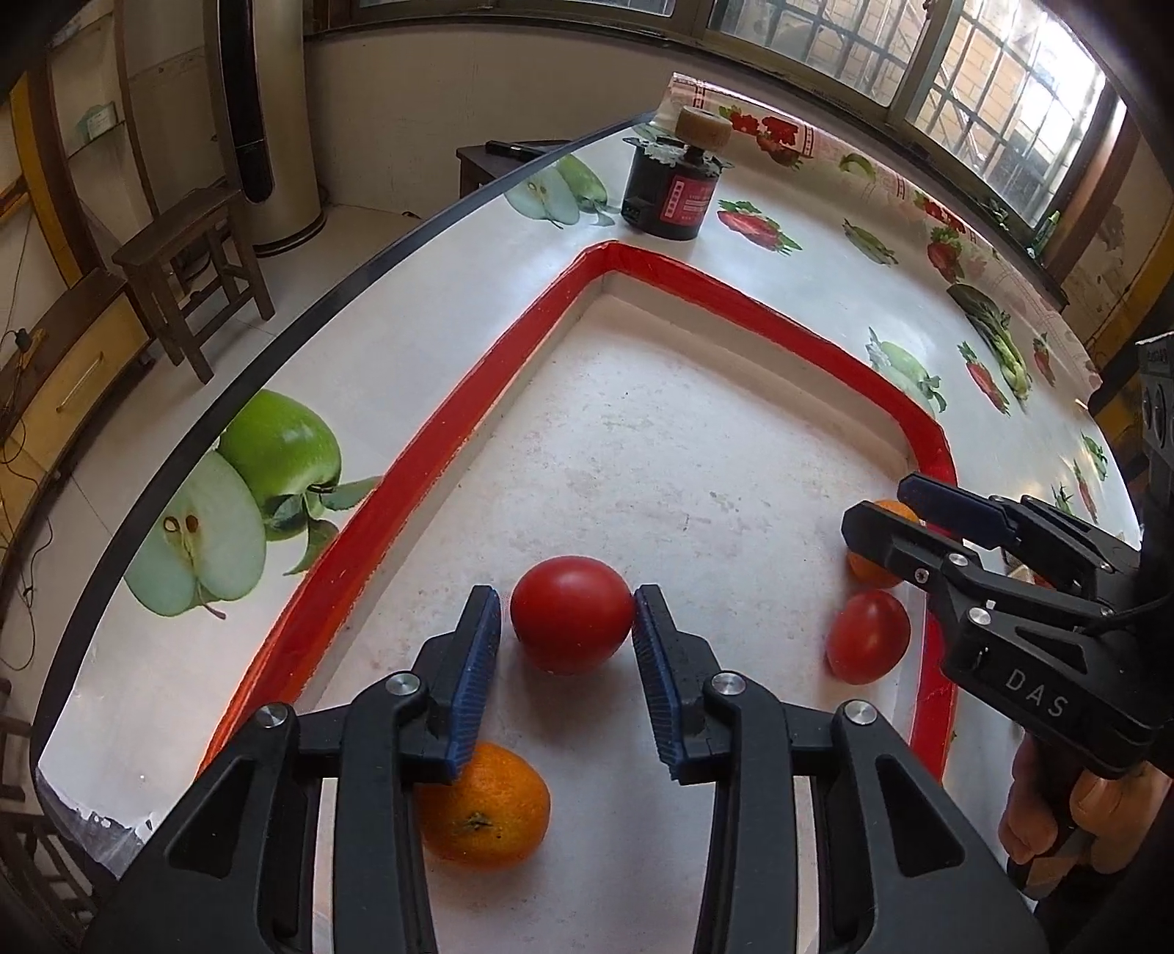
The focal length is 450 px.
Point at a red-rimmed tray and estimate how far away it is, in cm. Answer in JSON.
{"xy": [455, 433], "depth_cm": 13.9}
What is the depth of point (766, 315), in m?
0.187
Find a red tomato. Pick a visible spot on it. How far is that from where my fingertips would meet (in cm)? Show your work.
Where the fingertips would meet: at (563, 599), depth ≈ 13.1 cm
Red tomato: at (571, 614), depth ≈ 10.6 cm
Ahead = object depth − fingertip depth = 10.6 − 13.1 = -2.5 cm
Right of the fingertips ≈ 0.2 cm
Down from the fingertips ≈ -0.3 cm
Straight-line distance = √(ahead² + right² + down²) = √((-2.5)² + 0.2² + (-0.3)²) = 2.5 cm
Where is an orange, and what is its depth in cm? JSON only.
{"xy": [486, 805], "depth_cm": 7.9}
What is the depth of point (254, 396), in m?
0.130
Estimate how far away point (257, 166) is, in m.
1.026
